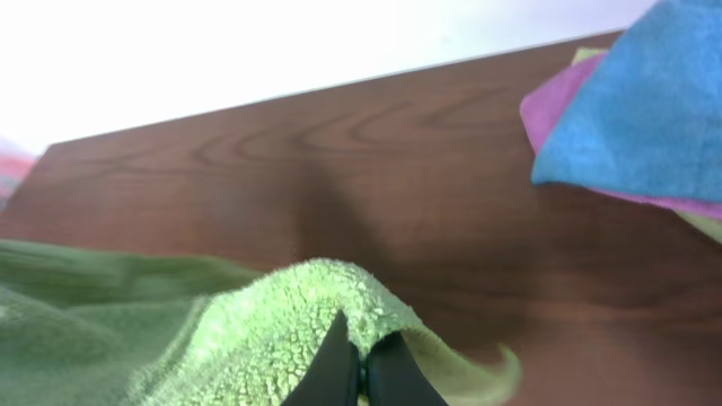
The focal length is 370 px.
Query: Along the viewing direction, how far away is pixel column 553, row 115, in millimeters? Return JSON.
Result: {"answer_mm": 357}
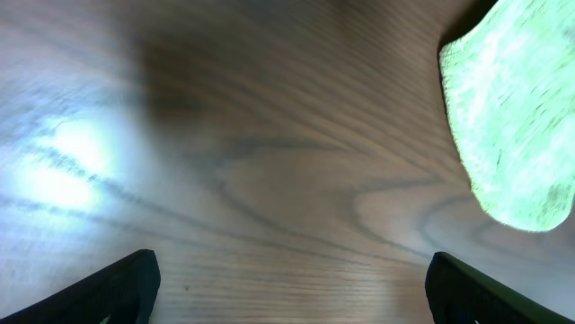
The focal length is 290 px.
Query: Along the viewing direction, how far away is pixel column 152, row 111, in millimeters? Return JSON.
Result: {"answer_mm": 154}
